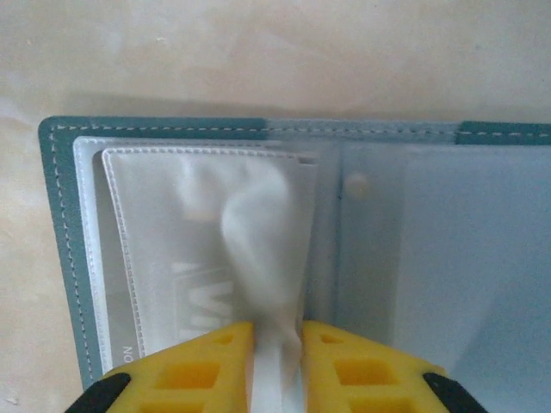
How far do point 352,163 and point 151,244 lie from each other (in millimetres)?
56

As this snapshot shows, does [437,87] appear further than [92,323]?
No

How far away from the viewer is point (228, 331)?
0.269ft

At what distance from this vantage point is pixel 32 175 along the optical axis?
0.323 ft

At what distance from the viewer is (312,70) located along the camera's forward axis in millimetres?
81

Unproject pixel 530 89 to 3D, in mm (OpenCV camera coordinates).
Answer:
(58, -27, 76)

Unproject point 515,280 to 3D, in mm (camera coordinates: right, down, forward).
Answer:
(62, 18, 86)

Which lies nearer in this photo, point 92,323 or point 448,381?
point 448,381

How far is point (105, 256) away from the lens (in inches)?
3.64

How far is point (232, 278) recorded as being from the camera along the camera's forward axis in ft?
0.285

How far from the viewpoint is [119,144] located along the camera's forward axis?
0.084 m

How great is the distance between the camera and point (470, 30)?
0.245ft

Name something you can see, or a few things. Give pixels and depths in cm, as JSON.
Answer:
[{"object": "counter", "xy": [259, 52], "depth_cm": 8.2}, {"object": "card holder", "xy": [72, 232], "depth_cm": 9.5}]

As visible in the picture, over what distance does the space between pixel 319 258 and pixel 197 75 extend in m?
0.056

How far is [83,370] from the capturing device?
111 millimetres

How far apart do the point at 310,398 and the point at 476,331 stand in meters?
0.052
